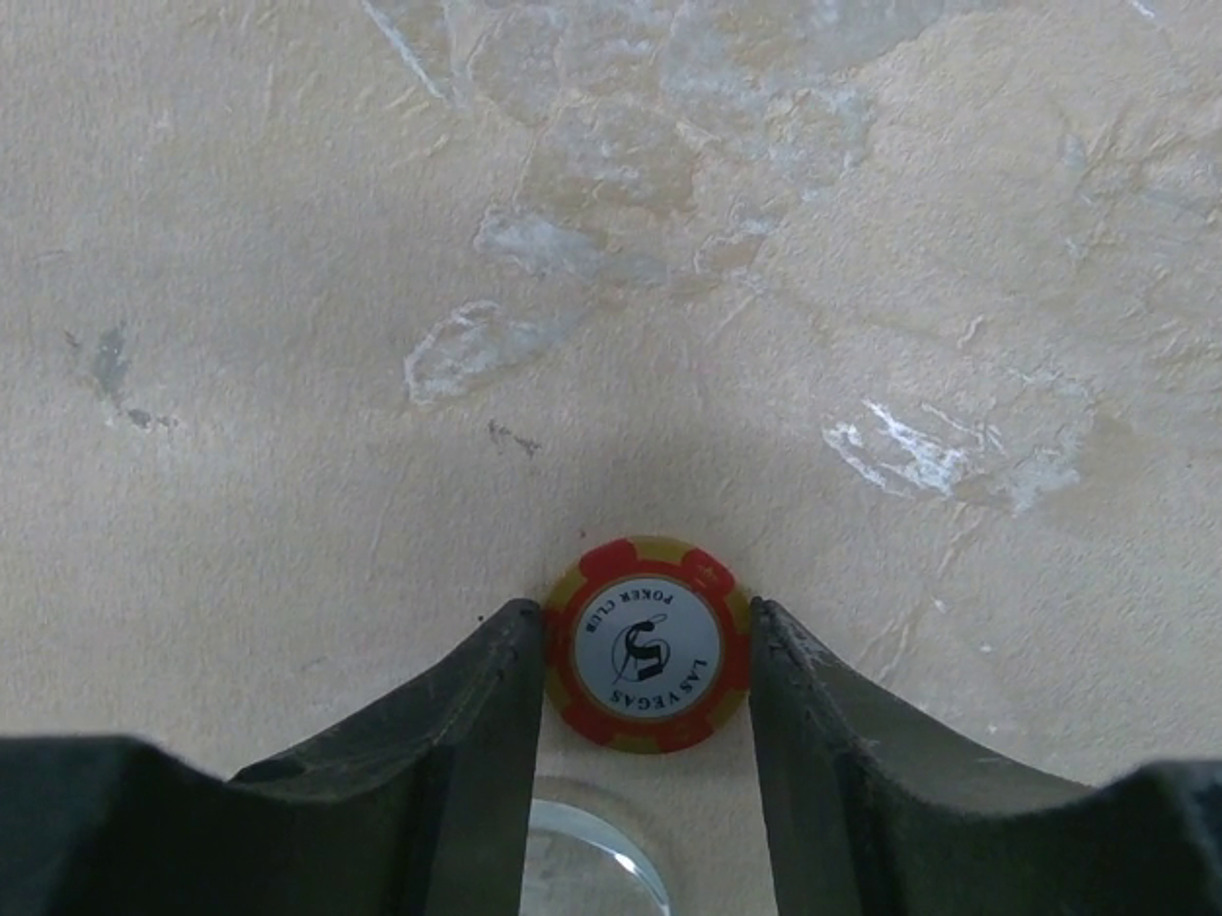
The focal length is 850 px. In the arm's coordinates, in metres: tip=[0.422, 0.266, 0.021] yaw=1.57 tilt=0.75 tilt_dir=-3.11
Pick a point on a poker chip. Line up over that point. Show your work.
Poker chip: at (646, 605)
Going straight down, the gripper lands at: (648, 628)
Offset right in the image ≈ 0.000 m
Offset up in the image ≈ 0.004 m
Image right, in the arm's axes = (cos(yaw), sin(yaw)) = (cos(1.57), sin(1.57)) = (0.001, 1.000)
Image up, in the arm's axes = (-sin(yaw), cos(yaw)) = (-1.000, 0.001)
Move = offset right × image right + offset up × image up = 0.000 × (0.001, 1.000) + 0.004 × (-1.000, 0.001) = (-0.004, 0.000) m
Goal = tip + move = (0.422, 0.266) + (-0.004, 0.000) = (0.418, 0.266) m
Distance to move = √((-0.004)² + 0.000²) = 0.004 m
Lined up to begin with (within 0.02 m)? 0.004 < 0.02, so yes
